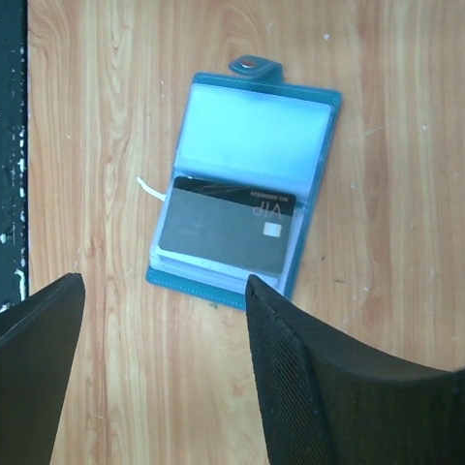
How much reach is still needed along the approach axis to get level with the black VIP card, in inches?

4.1 inches forward.

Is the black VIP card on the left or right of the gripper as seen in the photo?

Right, I think.

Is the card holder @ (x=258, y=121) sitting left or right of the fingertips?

The answer is right.

